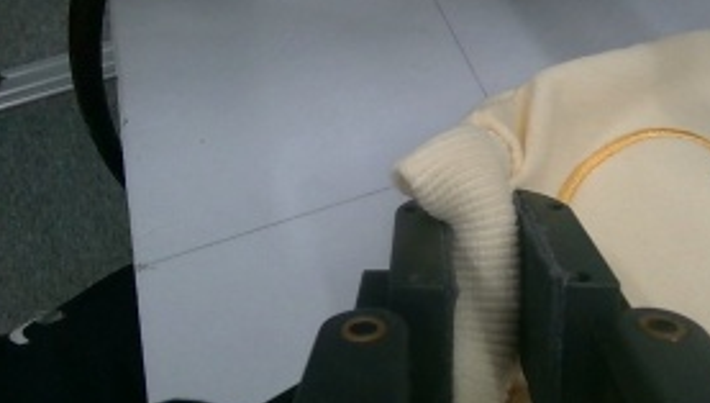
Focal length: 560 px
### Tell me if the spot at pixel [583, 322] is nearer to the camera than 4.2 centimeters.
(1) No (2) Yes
(1) No

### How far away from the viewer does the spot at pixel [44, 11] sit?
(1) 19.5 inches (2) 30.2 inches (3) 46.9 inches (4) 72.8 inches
(3) 46.9 inches

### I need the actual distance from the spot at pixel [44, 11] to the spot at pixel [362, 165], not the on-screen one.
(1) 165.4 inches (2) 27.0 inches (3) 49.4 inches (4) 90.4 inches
(3) 49.4 inches

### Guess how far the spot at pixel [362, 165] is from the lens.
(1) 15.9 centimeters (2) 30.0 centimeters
(1) 15.9 centimeters

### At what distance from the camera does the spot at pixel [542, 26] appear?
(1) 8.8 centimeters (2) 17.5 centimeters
(2) 17.5 centimeters

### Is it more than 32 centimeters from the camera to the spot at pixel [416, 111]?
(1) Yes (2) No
(2) No

